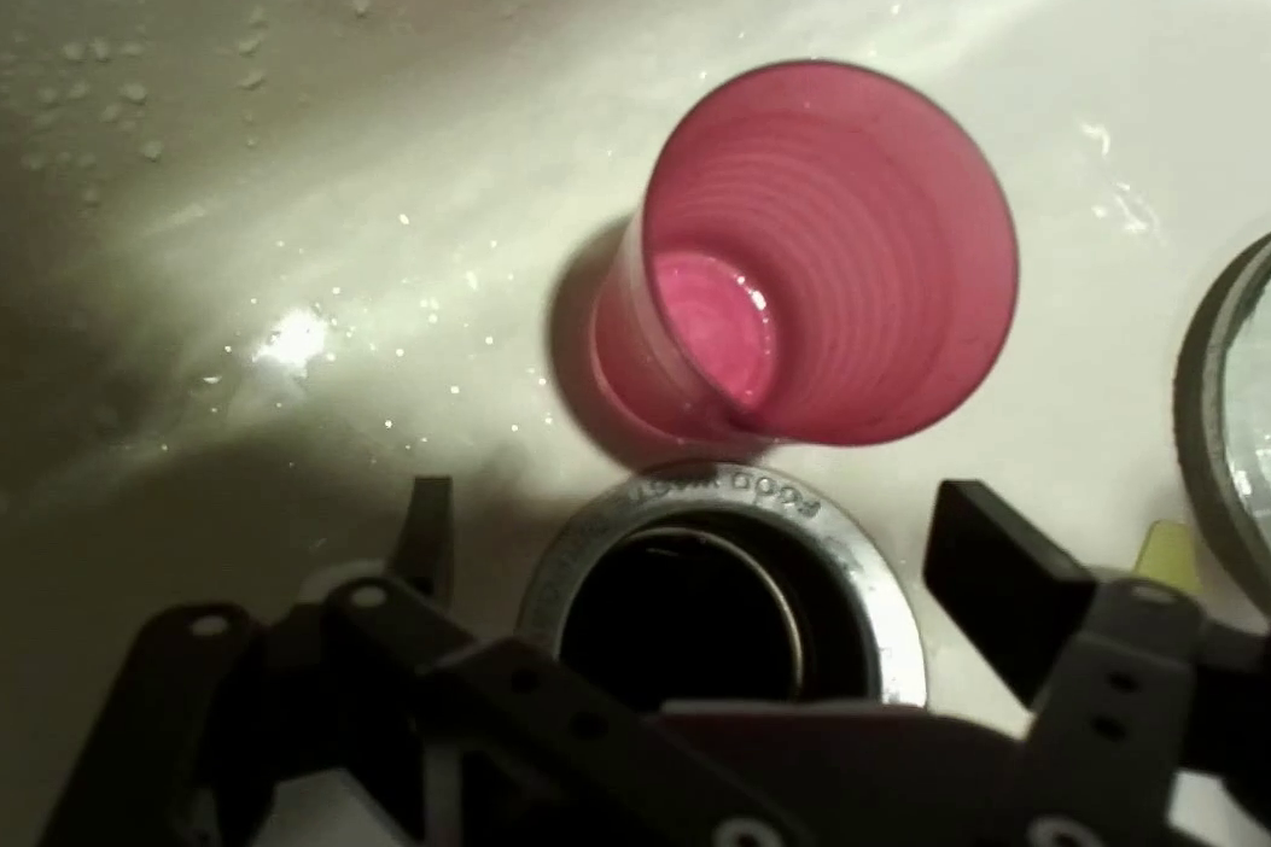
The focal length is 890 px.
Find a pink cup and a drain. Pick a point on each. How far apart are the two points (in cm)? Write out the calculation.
Pink cup: at (809, 293), depth ≈ 23.8 cm
Drain: at (712, 591), depth ≈ 23.7 cm
Difference in the image plane ≈ 8.4 cm
Depth difference = 23.8 - 23.7 = 0.1 cm
Total distance = sqrt(difference in the image plane^2 + depth difference^2) = sqrt(8.4^2 + 0.1^2) = 8.4 cm
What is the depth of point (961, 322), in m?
0.183
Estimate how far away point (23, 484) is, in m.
0.215
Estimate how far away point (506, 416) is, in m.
0.235
